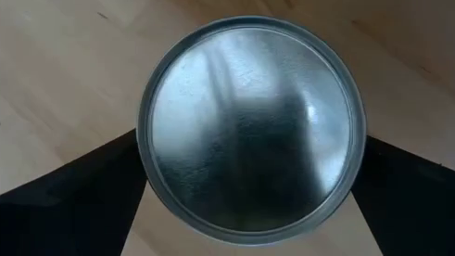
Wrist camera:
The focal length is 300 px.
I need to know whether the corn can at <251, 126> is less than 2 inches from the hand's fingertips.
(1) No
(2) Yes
(2) Yes
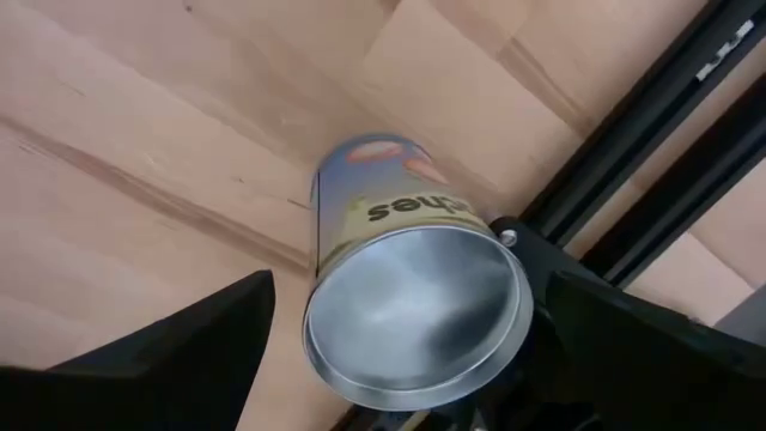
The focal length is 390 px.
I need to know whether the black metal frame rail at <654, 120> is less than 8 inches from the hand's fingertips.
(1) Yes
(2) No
(1) Yes
